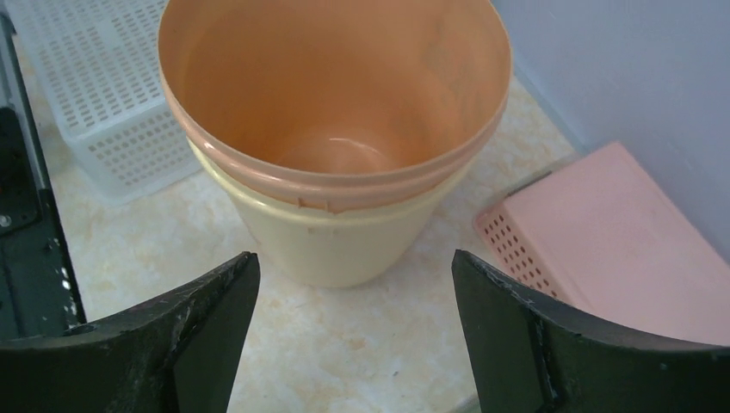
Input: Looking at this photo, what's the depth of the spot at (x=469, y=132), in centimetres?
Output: Roughly 31.1 cm.
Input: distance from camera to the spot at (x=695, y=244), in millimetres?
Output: Roughly 428 mm.
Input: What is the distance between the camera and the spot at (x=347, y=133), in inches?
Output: Roughly 19.1 in.
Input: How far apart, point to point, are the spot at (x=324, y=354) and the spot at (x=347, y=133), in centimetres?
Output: Roughly 27.6 cm.
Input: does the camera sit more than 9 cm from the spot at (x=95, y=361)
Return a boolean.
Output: False
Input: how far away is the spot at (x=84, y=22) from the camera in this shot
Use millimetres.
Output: Roughly 483 mm.
